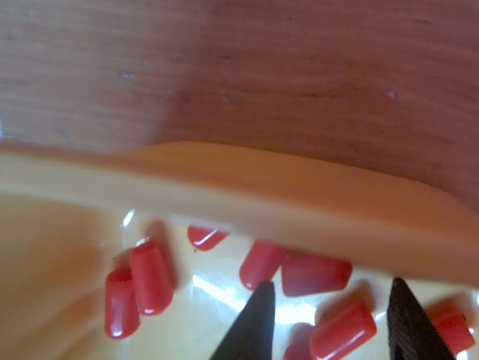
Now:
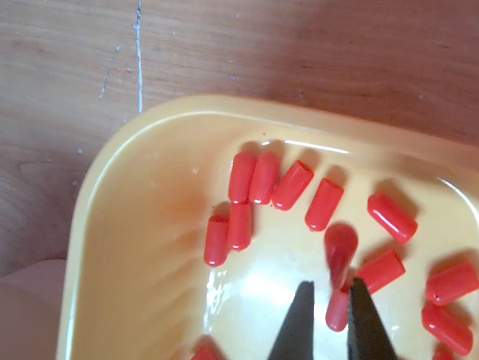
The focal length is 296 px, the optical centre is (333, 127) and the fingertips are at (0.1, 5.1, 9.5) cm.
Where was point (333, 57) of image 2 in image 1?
[265, 41]
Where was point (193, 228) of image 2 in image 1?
[85, 292]
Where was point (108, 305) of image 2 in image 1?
out of view
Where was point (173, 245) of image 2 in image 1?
[57, 320]
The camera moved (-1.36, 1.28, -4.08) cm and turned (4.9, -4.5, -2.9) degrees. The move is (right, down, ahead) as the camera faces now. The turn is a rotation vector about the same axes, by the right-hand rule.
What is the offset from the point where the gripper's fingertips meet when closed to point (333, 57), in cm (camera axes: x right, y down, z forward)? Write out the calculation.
Match in image 1: (265, 41)
Lens distortion: small
With the camera's turn undone = (265, 41) rotated by (-4.9, 4.5, 2.9) degrees = (294, 66)
Disparity in x = 294 - 333 = -39 px
Pixels from centre = 294 - 333 = -39 px
Depth = (focal length * move right - pixels from centre * move ahead) / disparity = (296 * (-1.36) - (-39) * (-4.08)) / (-39) = (-402.56 - 159.12) / (-39) = -561.68 / (-39) = 14.4 cm
Right of the camera ~ 0.0 cm
Down from the camera ~ -3.2 cm
From the fingertips = (right, down, depth) - fingertips = (0.0, -3.2, 14.4) - (0.1, 5.1, 9.5) = (-0.1, -8.3, 4.9) cm
Would closing now pinch that exact spot? no
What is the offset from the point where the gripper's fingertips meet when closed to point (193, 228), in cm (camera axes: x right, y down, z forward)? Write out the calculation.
Match in image 1: (85, 292)
Lens distortion: small
With the camera's turn undone = (85, 292) rotated by (-4.9, 4.5, 2.9) degrees = (103, 303)
Disparity in x = 103 - 193 = -90 px
Pixels from centre = 103 - 333 = -230 px
Depth = (focal length * move right - pixels from centre * move ahead) / disparity = (296 * (-1.36) - (-230) * (-4.08)) / (-90) = (-402.56 - 938.4) / (-90) = -1340.96 / (-90) = 14.9 cm
Right of the camera ~ -7.0 cm
Down from the camera ~ 4.7 cm
From the fingertips = (right, down, depth) - fingertips = (-7.0, 4.7, 14.9) - (0.1, 5.1, 9.5) = (-7.1, -0.4, 5.4) cm
Would closing now pinch that exact spot? no
